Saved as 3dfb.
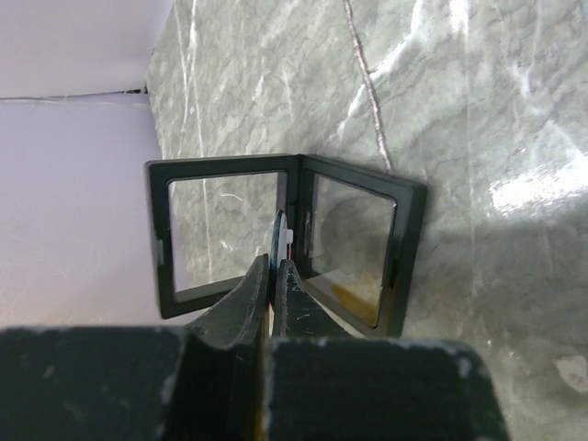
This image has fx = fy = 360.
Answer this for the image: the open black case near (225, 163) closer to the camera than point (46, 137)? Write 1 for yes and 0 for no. 1
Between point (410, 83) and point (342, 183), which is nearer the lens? point (410, 83)
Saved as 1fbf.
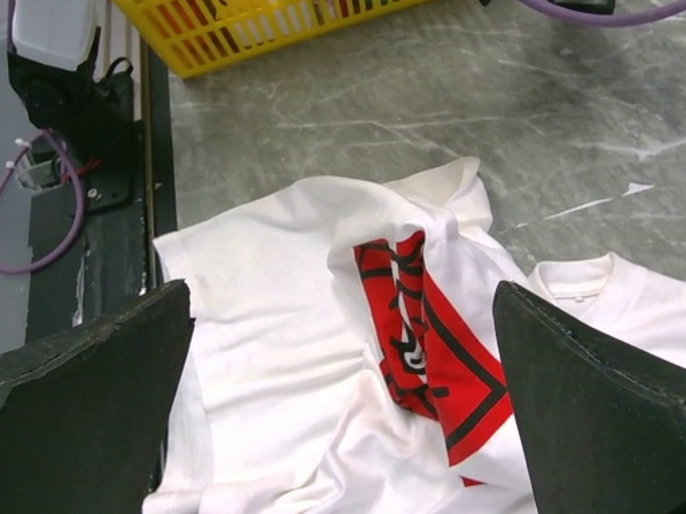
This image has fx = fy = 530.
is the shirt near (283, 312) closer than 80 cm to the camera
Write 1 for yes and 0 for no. 1
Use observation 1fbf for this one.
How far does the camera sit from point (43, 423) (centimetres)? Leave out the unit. 8.4
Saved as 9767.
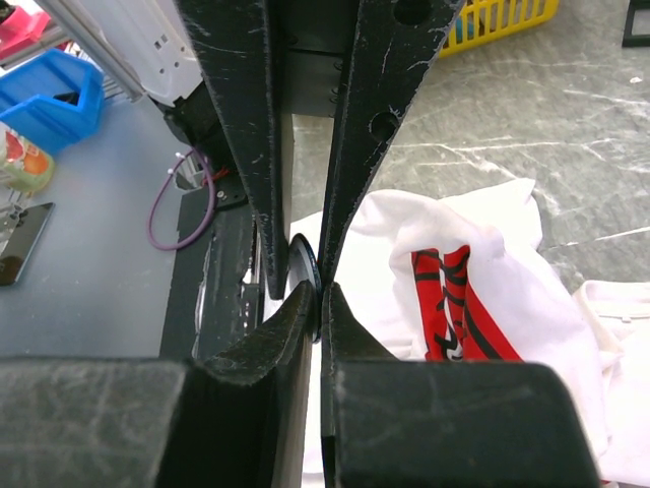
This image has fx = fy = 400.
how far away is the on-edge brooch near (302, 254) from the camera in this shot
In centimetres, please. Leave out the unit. 14.8
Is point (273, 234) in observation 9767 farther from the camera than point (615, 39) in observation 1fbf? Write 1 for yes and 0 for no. 0
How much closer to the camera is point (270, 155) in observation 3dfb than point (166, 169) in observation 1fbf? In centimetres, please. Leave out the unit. 40.4
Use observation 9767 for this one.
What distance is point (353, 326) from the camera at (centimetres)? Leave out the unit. 9.9
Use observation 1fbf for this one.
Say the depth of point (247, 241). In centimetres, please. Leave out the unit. 49.3
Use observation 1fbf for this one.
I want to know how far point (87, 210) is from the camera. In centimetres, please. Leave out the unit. 54.7
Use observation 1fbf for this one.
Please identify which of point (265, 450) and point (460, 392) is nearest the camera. point (460, 392)
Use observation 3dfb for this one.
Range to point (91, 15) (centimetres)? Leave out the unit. 29.9
